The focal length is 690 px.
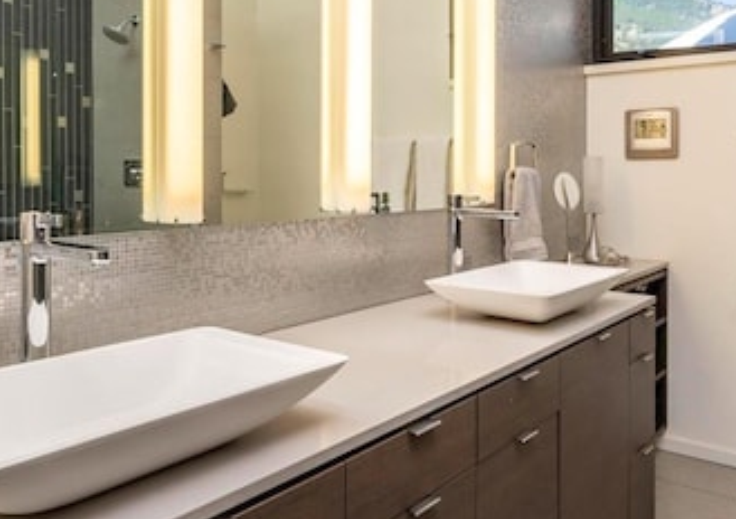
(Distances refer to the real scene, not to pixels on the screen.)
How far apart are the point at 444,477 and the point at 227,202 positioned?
0.73 m

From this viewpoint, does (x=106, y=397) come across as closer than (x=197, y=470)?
No

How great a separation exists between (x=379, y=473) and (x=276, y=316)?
0.66 metres

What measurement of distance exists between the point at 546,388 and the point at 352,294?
22.9 inches

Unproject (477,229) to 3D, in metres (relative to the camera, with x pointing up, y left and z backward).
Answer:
(0.11, -0.37, -2.42)

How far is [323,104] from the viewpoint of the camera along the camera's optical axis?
173 centimetres

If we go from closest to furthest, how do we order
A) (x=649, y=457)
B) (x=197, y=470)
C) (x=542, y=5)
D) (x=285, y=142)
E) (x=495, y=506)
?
(x=197, y=470) < (x=495, y=506) < (x=285, y=142) < (x=649, y=457) < (x=542, y=5)

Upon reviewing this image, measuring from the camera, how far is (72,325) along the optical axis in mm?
1249

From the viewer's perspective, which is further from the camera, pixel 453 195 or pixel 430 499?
pixel 453 195

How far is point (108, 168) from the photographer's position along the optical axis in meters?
1.29

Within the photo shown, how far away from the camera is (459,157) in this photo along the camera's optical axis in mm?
2232

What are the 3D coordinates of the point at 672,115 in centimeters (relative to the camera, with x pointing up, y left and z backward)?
(61, -126, -294)

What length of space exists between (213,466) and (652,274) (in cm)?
232

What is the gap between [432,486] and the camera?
1213 mm

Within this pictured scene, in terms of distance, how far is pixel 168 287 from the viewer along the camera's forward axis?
1.41m

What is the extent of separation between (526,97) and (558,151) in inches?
14.6

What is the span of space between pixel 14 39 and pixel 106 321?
54 centimetres

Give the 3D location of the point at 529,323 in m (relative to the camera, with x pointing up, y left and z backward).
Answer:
(-0.15, -0.40, -1.79)

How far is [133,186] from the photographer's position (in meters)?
1.32

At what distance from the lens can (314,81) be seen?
1.71 m

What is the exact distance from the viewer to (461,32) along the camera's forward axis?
2.19m

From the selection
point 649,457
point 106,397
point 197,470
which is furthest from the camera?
point 649,457

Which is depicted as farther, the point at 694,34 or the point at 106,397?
the point at 694,34
